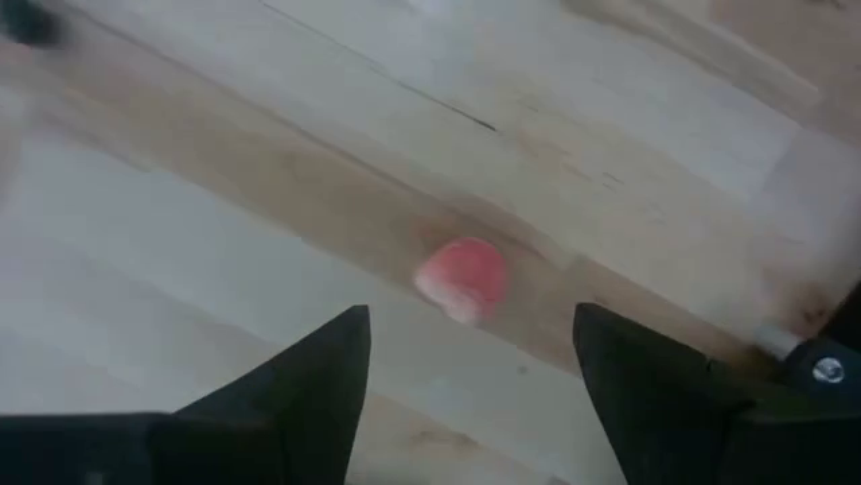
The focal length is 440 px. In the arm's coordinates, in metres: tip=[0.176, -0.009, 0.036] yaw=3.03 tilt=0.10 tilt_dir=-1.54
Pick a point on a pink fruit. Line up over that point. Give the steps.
Pink fruit: pixel (464, 278)
Where the gripper would land: (465, 266)
Error right in the picture ≈ -0.001 m
Error up in the picture ≈ -0.004 m
Picture right, in the arm's axes = (cos(yaw), sin(yaw)) = (cos(3.03), sin(3.03)) = (-0.994, 0.111)
Picture up, in the arm's axes = (-sin(yaw), cos(yaw)) = (-0.111, -0.994)
Move = error right * picture right + error up * picture up = -0.001 * (-0.994, 0.111) + (-0.004) * (-0.111, -0.994) = (0.001, 0.004) m
New position = tip + move = (0.176, -0.009) + (0.001, 0.004) = (0.177, -0.005) m
Length of the move = sqrt(0.001^2 + 0.004^2) = 0.004 m
Lined up before moving (within 0.02 m)? 0.004 < 0.02, so yes
